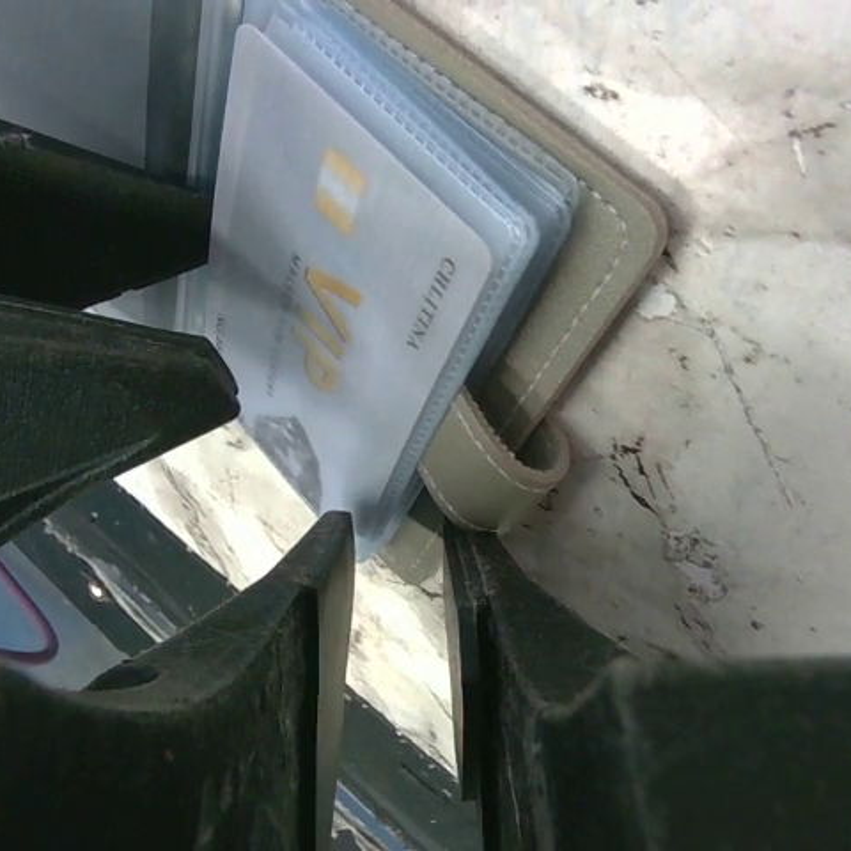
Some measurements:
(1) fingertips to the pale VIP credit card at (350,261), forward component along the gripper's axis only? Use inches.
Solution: 0.5
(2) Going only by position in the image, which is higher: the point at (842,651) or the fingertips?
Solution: the fingertips
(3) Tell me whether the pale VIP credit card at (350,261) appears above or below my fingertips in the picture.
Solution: above
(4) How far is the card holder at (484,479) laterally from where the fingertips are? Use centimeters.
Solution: right by 1.4
